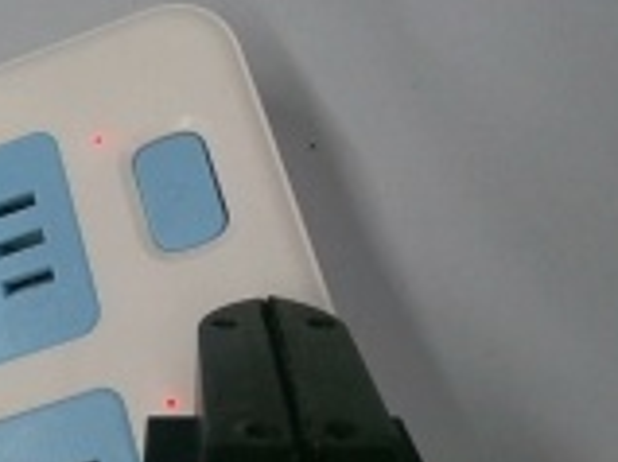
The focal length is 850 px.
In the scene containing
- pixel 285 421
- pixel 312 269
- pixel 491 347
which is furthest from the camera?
pixel 491 347

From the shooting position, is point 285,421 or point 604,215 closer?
point 285,421

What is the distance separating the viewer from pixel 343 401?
77 mm

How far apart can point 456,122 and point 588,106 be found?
22 mm

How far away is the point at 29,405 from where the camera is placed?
113mm

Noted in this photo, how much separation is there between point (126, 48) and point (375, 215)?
0.051 m

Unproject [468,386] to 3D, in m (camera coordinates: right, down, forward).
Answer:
(0.025, 0.025, 0.140)

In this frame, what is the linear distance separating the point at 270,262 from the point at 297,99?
50mm

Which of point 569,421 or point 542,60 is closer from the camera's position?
point 569,421

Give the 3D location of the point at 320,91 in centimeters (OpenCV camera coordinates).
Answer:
(0.1, -2.5, 15.9)

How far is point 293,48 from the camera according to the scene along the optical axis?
16.3 cm

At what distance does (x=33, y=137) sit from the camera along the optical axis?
0.127 m

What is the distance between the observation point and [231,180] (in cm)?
12.3

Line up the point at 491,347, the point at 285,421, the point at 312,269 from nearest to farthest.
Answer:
1. the point at 285,421
2. the point at 312,269
3. the point at 491,347

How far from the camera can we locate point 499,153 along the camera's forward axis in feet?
0.501

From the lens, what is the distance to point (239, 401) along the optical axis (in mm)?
78

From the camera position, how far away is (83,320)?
117 millimetres

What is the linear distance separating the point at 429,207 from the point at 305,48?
39 millimetres

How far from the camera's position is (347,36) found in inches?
6.40

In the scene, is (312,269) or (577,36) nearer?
(312,269)

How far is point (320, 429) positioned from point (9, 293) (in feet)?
0.214

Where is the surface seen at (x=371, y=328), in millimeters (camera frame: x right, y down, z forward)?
(10, 16, 144)
